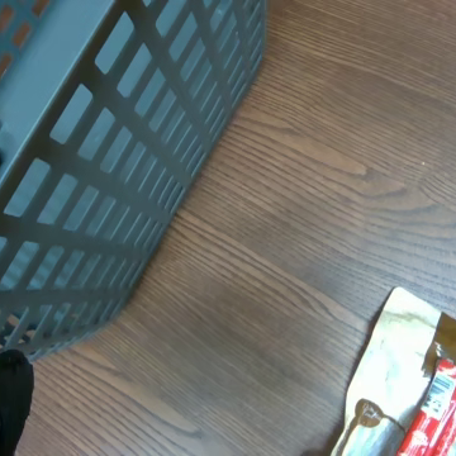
### What side-to-side motion aligns the claw with the grey basket located at 153,89?
My estimate is 48 mm left.

### How far forward is the grey basket located at 153,89, measured from the fingertips along where the gripper points?
Roughly 162 mm.

